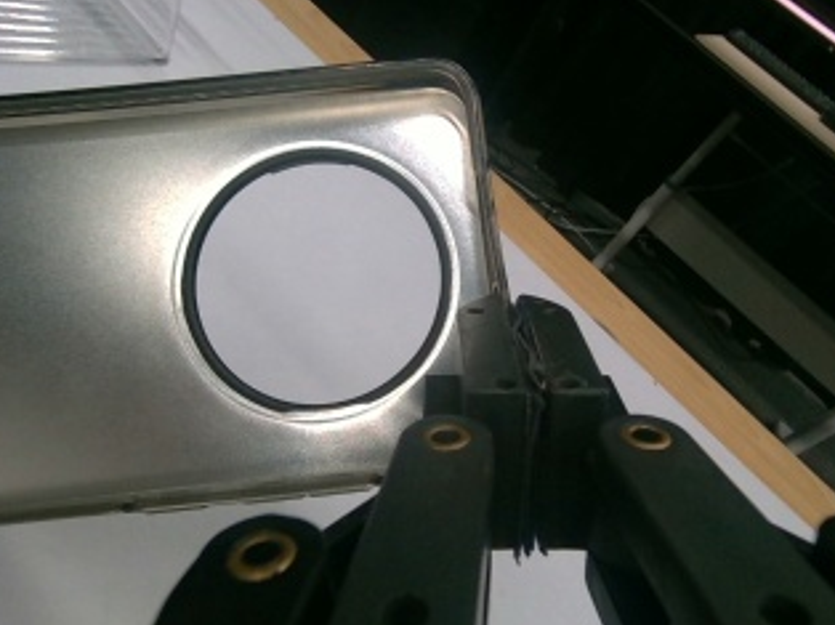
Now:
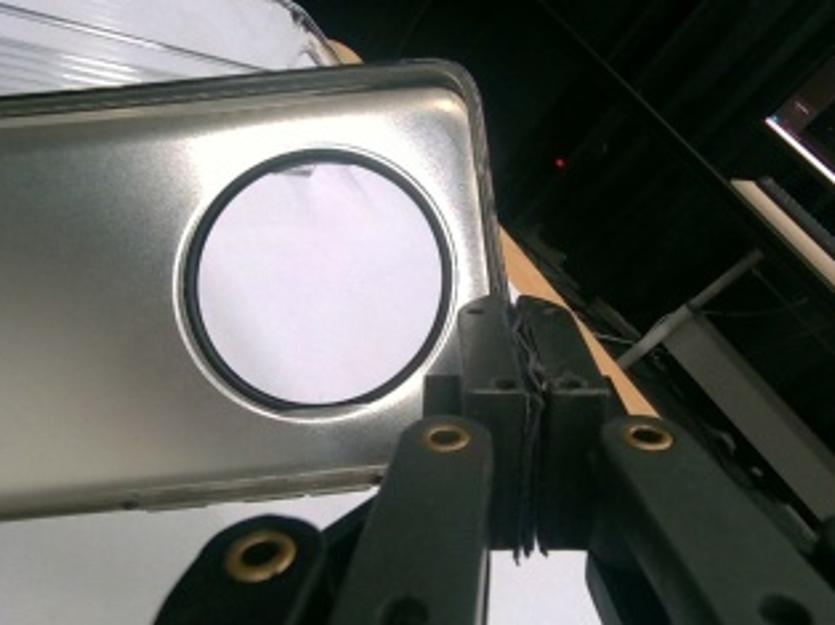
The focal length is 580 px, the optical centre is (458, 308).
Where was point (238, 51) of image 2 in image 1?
out of view
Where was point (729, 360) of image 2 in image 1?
[716, 234]
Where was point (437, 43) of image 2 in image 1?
out of view
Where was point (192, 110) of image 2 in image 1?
moved
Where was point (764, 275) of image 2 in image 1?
[744, 139]
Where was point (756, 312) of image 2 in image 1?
[740, 181]
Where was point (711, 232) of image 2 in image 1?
[687, 103]
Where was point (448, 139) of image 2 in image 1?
moved
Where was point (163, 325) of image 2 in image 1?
moved
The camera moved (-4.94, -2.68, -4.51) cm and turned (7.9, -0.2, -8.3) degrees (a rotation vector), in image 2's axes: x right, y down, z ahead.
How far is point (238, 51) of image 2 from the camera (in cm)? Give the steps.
In image 1: out of view, so can't triangulate
Depth ≈ 46.1 cm
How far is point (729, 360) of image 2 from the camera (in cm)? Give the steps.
In image 1: (716, 234)
Lens distortion: small
Without the rotation = (716, 234) rotated by (-7.9, 0.2, 8.3) degrees = (720, 352)
Shift in x = 720 − 729 = -9 px, too small to triangulate
Depth ≈ 164.5 cm
